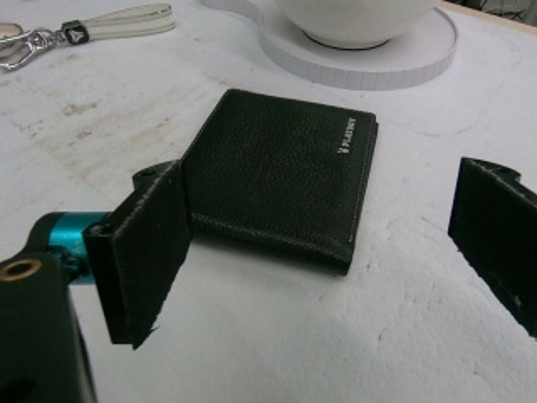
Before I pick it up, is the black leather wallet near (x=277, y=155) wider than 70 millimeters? Yes.
